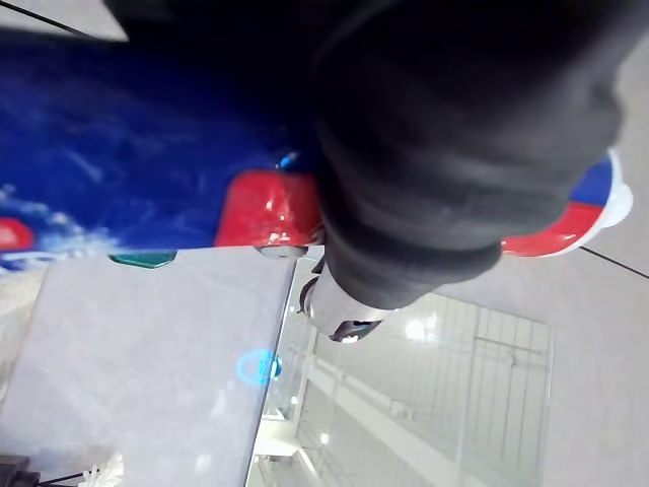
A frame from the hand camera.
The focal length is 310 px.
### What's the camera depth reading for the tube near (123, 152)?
4.9 centimetres

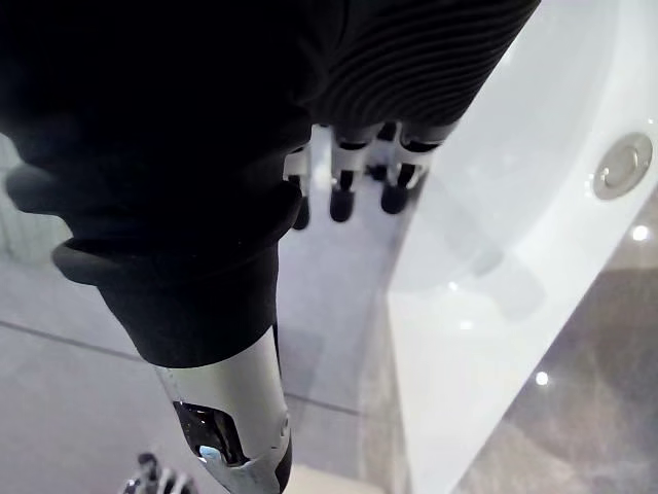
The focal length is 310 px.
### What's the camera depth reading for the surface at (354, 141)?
9.8 centimetres

